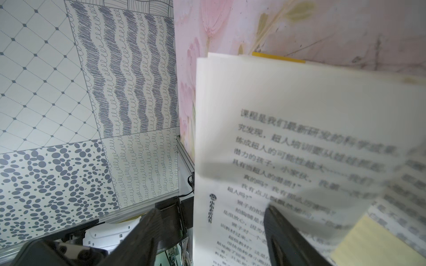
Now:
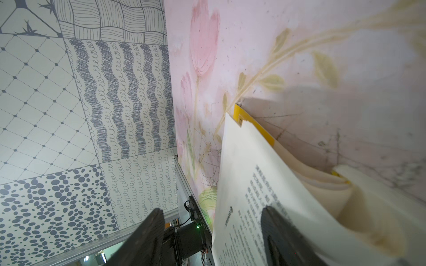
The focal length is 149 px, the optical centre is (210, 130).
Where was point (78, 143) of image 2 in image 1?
[80, 115]
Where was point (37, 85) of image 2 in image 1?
[36, 50]
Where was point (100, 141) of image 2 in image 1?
[102, 115]
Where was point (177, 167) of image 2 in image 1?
[179, 147]
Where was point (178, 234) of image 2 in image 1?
[182, 203]
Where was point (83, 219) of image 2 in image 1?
[84, 195]
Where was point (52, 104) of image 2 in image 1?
[53, 71]
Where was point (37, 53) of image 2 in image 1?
[37, 15]
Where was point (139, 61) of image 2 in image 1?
[143, 33]
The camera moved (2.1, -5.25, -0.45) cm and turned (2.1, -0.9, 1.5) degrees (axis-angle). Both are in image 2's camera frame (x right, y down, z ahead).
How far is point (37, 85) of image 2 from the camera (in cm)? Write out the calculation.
Match in image 1: (36, 50)
Lens distortion: small, but non-square pixels can throw off triangulation
Depth: about 38.8 cm
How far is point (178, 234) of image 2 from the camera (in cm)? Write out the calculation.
Match in image 1: (182, 203)
Lens distortion: small, but non-square pixels can throw off triangulation
Depth: about 37.1 cm
